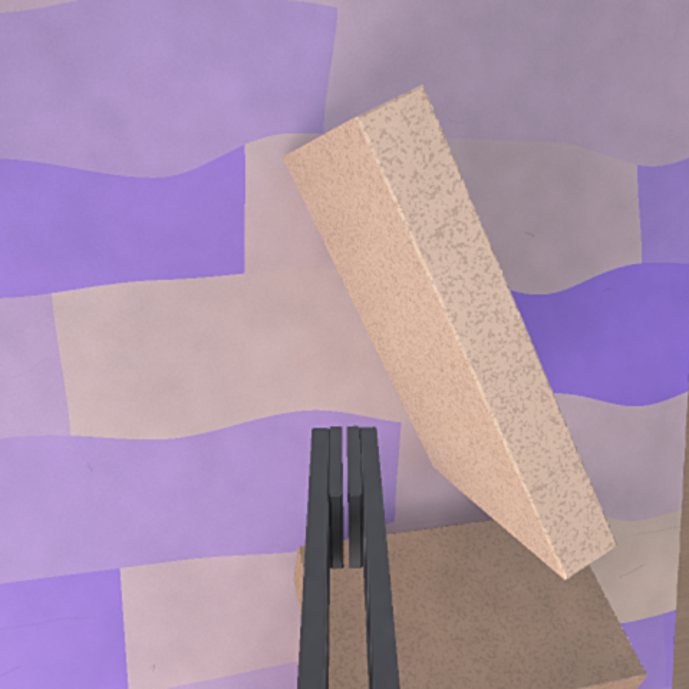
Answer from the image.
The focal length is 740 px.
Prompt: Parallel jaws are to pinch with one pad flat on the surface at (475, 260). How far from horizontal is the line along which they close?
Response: About 90°.

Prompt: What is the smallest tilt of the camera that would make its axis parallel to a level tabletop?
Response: About 73°.

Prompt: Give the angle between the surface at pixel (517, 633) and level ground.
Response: About 58°.

